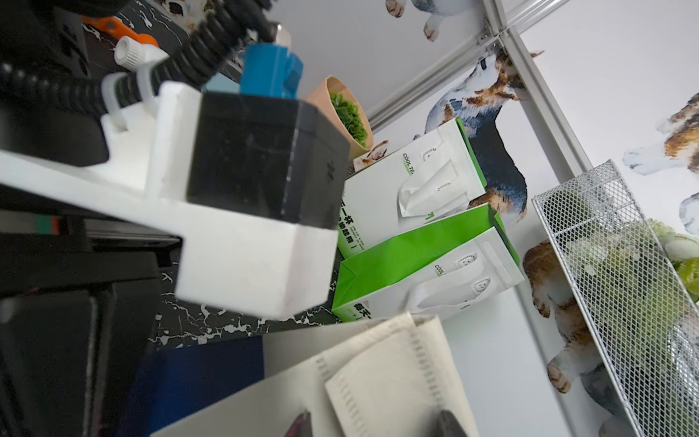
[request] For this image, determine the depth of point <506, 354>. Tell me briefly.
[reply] Approximately 21.1 inches.
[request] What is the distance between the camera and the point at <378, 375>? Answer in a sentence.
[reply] The depth is 3.5 inches.
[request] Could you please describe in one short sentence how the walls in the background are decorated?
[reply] The white walls are decorated with pictures of cats.
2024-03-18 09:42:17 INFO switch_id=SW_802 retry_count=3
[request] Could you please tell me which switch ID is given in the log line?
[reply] The switch ID is SW_802.
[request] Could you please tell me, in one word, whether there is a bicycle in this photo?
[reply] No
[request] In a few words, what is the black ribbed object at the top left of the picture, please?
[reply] A corrugated cable or hose
